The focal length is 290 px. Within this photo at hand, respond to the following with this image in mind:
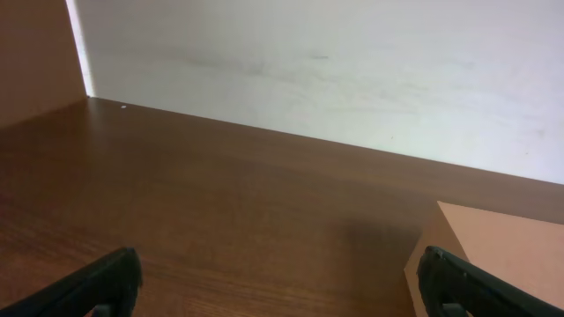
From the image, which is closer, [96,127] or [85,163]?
[85,163]

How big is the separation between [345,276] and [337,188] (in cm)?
17.5

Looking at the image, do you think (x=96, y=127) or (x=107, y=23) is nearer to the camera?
(x=96, y=127)

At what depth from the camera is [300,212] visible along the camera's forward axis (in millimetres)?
402

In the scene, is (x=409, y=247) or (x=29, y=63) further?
(x=29, y=63)

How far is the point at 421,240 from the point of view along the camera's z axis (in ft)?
1.018

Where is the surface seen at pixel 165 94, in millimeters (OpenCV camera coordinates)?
(-272, -149, 656)

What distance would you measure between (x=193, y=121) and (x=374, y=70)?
0.393 meters

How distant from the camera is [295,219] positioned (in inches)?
15.32

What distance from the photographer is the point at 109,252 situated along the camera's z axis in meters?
0.304

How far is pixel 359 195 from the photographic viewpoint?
459 mm

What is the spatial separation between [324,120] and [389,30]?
20.8 centimetres

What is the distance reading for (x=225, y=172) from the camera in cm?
47.0

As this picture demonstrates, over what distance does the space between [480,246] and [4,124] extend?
2.392ft

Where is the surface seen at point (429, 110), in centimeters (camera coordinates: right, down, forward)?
(29.1, -9.7, 56.7)

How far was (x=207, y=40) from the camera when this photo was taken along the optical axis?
0.582m

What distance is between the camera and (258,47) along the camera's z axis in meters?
0.570

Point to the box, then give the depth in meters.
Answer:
(510,246), 0.242 meters
